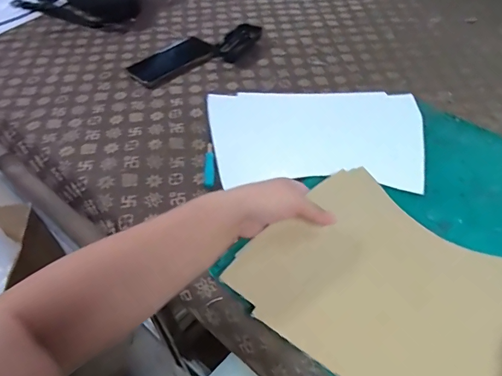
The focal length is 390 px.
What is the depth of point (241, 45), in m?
0.741
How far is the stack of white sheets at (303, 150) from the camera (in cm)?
58.6
